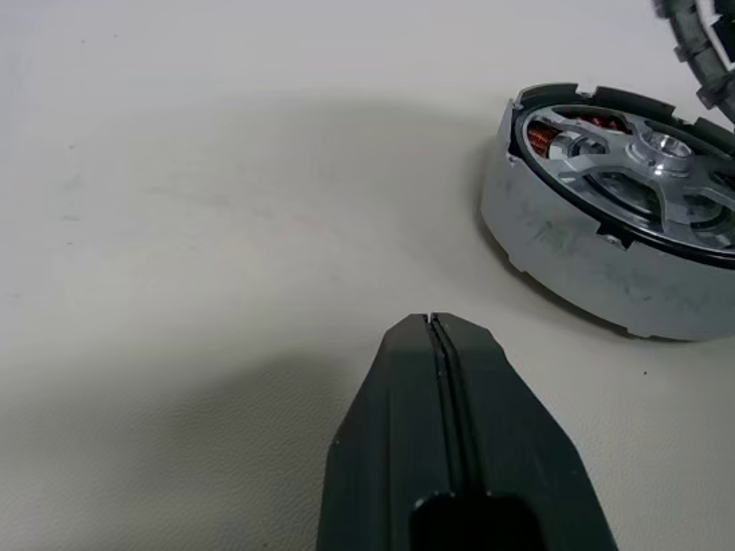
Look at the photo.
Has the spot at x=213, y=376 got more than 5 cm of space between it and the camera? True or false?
True

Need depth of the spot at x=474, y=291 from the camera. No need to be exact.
14 cm

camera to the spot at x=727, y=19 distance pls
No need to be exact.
13 cm

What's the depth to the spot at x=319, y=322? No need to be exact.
13 cm

